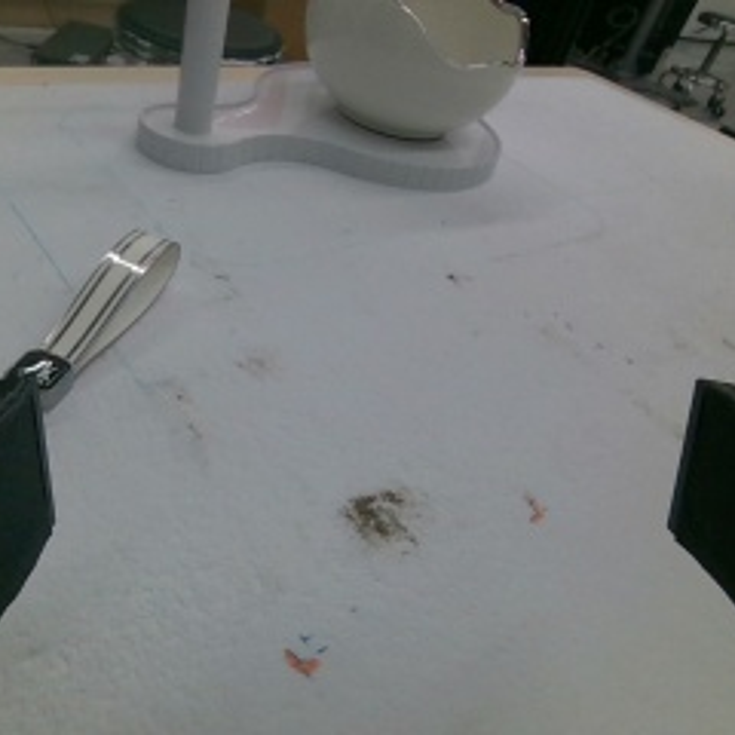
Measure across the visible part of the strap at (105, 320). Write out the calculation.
Physical size ≈ 2.0 cm
Edges: (77, 296), (121, 334)
Size in the image = √((121 − 77)² + (334 − 296)²) = 58 px
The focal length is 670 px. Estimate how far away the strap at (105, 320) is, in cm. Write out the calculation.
Distance from the camera = focal length × physical size ÷ size in the image = 670 × 2.0 ÷ 58 = 23.1 cm
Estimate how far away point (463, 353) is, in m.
0.276
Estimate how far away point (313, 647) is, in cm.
16.7
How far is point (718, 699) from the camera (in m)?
0.180
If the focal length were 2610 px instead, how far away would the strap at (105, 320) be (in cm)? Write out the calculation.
Distance from the camera = focal length × physical size ÷ size in the image = 2610 × 2.0 ÷ 58 = 90.0 cm
